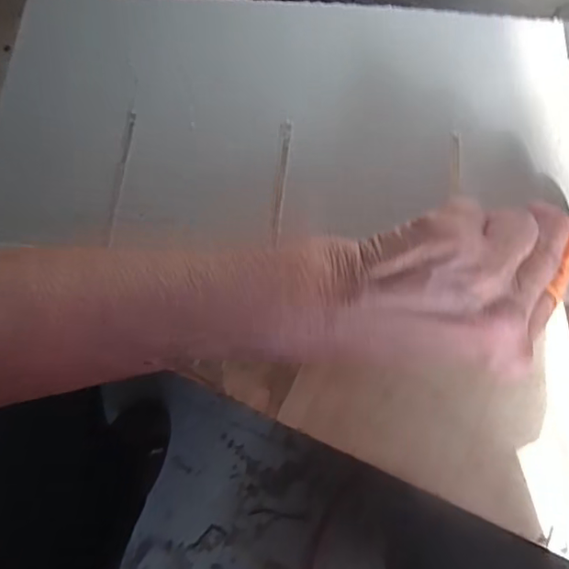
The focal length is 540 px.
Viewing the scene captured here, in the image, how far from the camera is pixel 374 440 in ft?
1.301

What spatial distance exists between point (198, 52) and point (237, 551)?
0.616 m

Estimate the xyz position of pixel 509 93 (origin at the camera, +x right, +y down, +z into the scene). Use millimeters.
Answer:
(129, -110, 293)

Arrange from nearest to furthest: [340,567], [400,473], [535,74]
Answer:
1. [535,74]
2. [400,473]
3. [340,567]

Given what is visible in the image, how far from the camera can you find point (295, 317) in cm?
24.7

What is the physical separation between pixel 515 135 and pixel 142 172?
0.702 feet

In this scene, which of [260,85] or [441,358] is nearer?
[441,358]

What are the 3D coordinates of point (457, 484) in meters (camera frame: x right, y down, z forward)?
(0.122, 0.139, 0.389)

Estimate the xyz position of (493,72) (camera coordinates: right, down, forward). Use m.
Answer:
(0.121, -0.123, 0.295)

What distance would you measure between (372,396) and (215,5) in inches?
11.32

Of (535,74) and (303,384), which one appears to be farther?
(303,384)

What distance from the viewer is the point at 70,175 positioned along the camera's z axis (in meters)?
0.311

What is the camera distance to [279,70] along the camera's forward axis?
0.309 m

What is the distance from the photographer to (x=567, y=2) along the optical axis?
0.332 m

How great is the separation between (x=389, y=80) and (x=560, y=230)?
0.417ft

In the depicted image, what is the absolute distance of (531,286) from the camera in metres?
0.231

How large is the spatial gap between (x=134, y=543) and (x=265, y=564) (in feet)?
0.544

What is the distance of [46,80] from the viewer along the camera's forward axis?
0.322 metres

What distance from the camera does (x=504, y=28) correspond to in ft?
0.984

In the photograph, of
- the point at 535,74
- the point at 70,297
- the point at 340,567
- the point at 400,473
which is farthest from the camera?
the point at 340,567

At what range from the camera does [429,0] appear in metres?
0.373

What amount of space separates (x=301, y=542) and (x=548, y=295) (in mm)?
576

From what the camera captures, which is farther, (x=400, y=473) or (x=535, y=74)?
(x=400, y=473)
